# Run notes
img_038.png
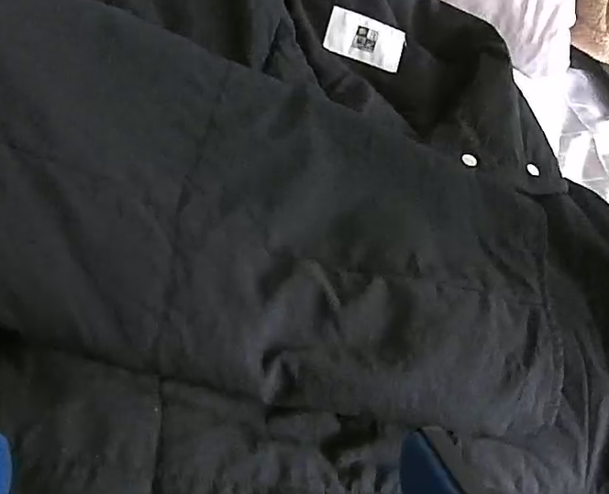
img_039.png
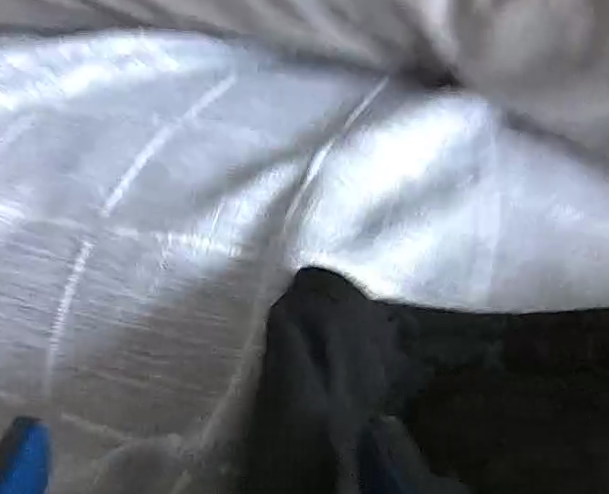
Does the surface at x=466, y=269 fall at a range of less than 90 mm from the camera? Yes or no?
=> No.
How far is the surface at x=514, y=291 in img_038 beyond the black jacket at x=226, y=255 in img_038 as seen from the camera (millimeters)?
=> 61 mm behind.
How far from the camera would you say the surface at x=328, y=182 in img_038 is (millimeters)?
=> 273 mm from the camera.
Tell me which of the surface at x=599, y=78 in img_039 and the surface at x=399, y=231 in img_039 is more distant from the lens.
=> The surface at x=599, y=78 in img_039 is the farther one.
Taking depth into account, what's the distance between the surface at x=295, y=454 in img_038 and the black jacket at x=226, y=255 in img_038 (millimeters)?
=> About 85 mm apart.
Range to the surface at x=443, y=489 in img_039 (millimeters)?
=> It's about 85 mm away.
